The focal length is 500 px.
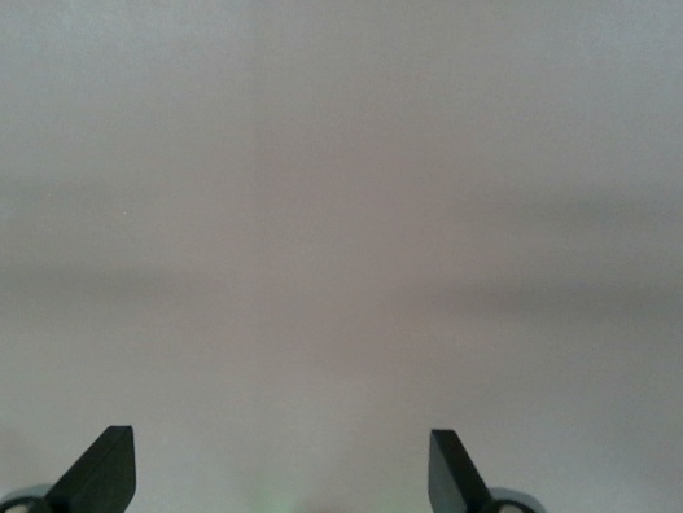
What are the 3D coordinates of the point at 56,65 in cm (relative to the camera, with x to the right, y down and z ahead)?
(-27.8, -18.7, 47.4)

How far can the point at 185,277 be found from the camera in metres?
0.546

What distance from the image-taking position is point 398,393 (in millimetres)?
585

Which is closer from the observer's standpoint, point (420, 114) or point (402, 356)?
point (420, 114)

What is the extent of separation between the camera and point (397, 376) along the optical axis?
577 millimetres

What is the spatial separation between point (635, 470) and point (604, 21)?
0.504 m

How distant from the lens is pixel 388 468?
623 mm

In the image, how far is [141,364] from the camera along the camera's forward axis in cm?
58.8

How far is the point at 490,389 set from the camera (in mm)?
578

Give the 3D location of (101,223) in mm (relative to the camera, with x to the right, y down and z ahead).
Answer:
(-259, -36, 529)

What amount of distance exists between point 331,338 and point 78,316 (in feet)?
0.969

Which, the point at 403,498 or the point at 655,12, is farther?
the point at 403,498

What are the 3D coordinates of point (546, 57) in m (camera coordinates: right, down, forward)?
(0.184, -0.179, 0.457)

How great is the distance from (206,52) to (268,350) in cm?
32.2

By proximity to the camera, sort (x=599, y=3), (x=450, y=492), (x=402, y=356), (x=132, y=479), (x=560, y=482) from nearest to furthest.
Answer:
(x=450, y=492) < (x=132, y=479) < (x=599, y=3) < (x=402, y=356) < (x=560, y=482)

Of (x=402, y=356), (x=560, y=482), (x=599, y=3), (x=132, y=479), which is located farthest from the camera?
(x=560, y=482)

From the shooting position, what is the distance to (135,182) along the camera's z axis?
0.511m

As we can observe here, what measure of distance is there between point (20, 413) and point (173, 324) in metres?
0.258

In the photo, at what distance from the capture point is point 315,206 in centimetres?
51.2

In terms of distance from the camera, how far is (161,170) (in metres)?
0.506

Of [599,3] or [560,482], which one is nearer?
[599,3]

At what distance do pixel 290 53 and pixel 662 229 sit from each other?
0.402 meters

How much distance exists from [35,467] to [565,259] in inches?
27.96
